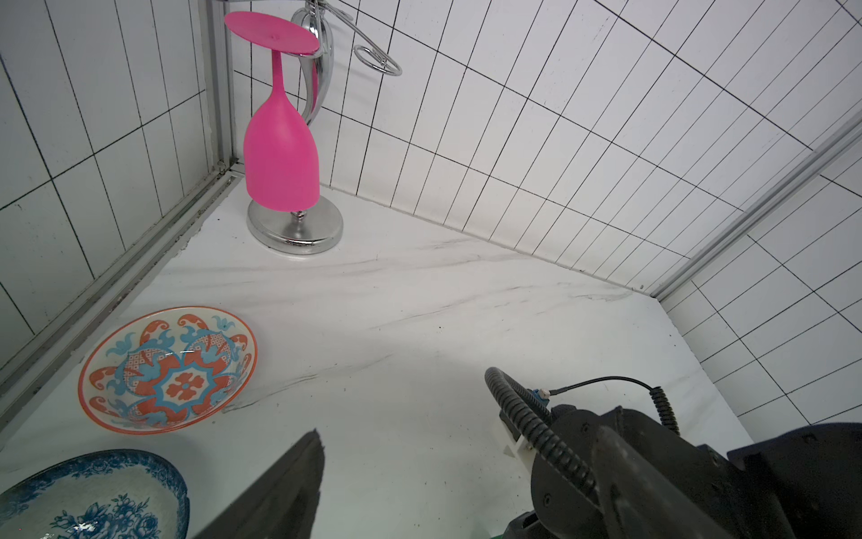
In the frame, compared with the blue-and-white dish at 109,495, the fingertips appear higher.
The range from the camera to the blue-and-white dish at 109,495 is 9 inches.
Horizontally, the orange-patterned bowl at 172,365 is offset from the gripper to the left.
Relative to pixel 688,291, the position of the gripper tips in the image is lower.
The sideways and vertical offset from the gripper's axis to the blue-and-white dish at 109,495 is 10 inches left and 6 inches down.
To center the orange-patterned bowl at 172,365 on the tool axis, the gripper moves 11 inches left and 5 inches down.
